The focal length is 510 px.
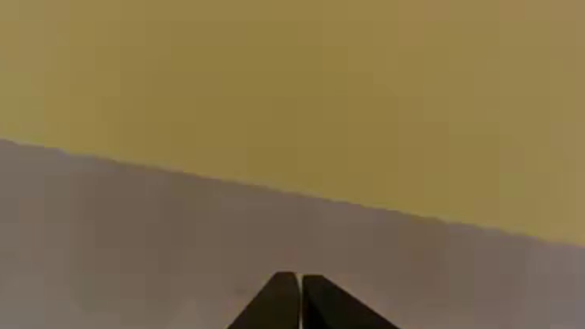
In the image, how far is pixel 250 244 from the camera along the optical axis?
0.417 ft

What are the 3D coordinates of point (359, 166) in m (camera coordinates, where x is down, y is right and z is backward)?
(0.001, 0.016, -0.129)

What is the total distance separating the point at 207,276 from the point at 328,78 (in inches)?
2.24

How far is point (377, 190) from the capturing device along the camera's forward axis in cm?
13.0

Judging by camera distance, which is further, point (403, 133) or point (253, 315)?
point (403, 133)

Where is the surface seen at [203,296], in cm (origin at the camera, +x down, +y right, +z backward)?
(3.4, -2.3, -12.7)

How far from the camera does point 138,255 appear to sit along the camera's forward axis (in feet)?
0.41

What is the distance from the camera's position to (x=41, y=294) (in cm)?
12.1

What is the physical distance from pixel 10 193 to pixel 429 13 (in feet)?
0.36

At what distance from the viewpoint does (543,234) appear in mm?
137

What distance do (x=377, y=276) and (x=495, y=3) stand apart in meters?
0.07

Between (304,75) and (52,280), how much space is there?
8.0cm

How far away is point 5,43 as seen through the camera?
0.378 ft

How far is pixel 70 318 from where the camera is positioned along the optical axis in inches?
4.83

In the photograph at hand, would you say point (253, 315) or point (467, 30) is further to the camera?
point (467, 30)

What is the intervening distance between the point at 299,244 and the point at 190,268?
28mm

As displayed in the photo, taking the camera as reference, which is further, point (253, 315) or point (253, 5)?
point (253, 5)

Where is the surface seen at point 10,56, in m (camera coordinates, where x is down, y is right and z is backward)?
(-0.025, -0.065, -0.116)

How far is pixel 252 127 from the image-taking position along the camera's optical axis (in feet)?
0.41

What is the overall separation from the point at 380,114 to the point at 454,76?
2.0 cm

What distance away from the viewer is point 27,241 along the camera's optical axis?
120mm
